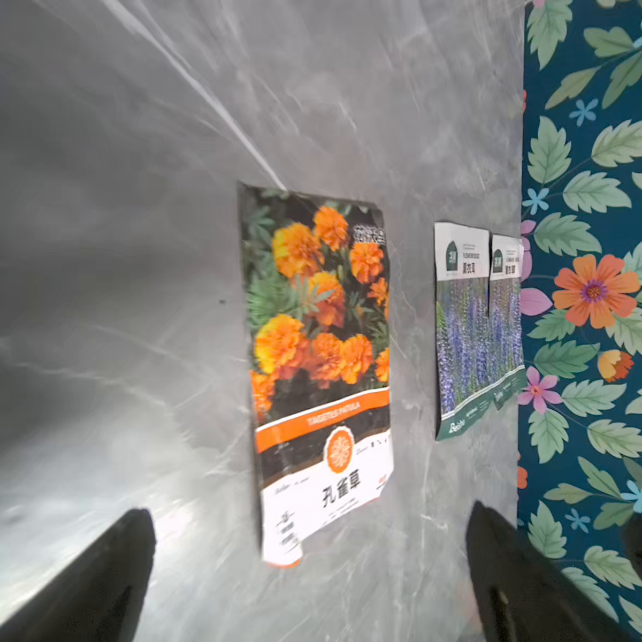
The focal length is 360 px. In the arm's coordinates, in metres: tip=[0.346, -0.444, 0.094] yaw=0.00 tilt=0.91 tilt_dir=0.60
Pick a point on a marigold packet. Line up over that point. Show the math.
Marigold packet: at (315, 257)
Going straight down, the gripper lands at: (184, 455)
Offset right in the image: about 0.072 m
Offset up in the image: about 0.083 m
Image right, in the arm's axes = (cos(yaw), sin(yaw)) = (cos(0.00), sin(0.00)) = (1.000, 0.000)
Image up, in the arm's axes = (-sin(yaw), cos(yaw)) = (0.000, 1.000)
Move = offset right * image right + offset up * image up = 0.072 * (1.000, 0.000) + 0.083 * (0.000, 1.000) = (0.072, 0.083) m
New position = tip + move = (0.346, -0.444) + (0.072, 0.083) = (0.418, -0.361) m
Length of the move = sqrt(0.072^2 + 0.083^2) = 0.110 m
Already lined up (within 0.02 m)? 0.110 >= 0.02, so no
